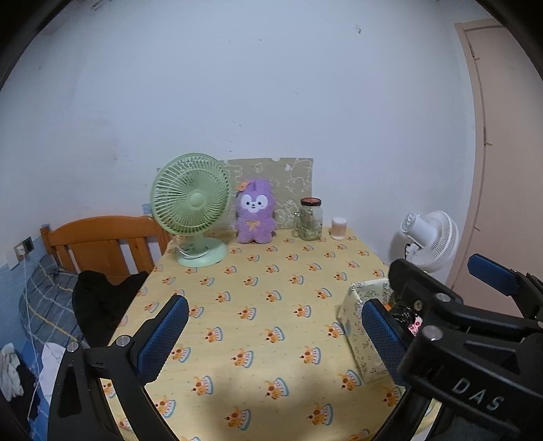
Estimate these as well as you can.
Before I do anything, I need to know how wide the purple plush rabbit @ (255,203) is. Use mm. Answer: about 124 millimetres
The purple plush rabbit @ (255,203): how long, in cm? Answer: about 22.0 centimetres
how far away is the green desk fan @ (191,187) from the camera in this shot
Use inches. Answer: about 18.3 inches
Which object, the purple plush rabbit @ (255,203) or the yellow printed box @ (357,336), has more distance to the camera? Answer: the purple plush rabbit
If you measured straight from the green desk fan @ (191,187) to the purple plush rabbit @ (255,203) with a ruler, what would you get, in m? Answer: about 0.268 metres
